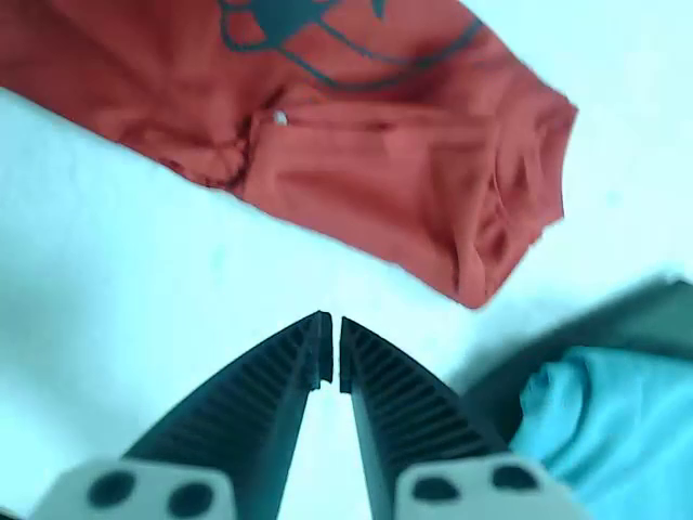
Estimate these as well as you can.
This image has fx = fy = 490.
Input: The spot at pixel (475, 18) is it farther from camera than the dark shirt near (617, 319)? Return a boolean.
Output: False
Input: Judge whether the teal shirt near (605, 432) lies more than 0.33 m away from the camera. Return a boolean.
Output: False
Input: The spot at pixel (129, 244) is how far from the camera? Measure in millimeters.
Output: 239 mm
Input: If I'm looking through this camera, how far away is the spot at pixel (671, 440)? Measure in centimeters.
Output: 24.4 cm
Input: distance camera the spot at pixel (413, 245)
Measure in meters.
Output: 0.235 m
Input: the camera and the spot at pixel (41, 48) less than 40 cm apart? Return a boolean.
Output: True
